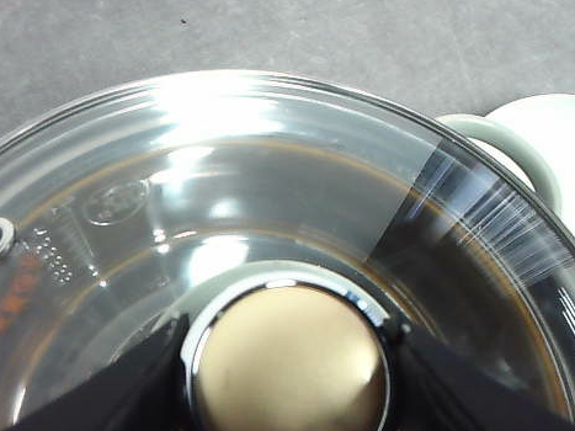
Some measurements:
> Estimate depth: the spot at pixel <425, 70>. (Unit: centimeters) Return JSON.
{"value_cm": 41.3}
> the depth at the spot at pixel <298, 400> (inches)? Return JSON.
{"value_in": 4.2}
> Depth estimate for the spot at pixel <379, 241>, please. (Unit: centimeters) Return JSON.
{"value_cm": 21.3}
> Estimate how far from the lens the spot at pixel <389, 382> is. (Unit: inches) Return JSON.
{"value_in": 4.3}
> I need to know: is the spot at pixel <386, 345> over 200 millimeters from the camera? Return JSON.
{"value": false}
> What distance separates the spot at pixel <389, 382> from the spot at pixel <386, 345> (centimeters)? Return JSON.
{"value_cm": 0.8}
